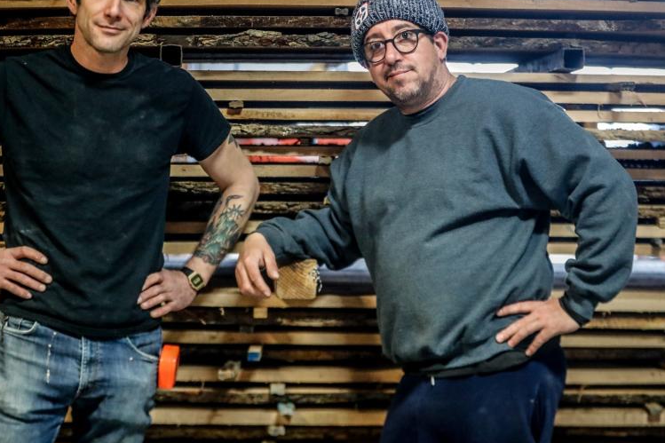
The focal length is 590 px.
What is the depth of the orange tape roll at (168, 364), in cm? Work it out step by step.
Endpoints: (172, 344), (164, 390)
Physical span ≈ 18.1 cm
Span in the image = √((172 − 164)² + (390 − 344)²) = 47 px
Distance = focal length × physical span ÷ span in the image = 590 × 18.1 ÷ 47 = 227.2 cm
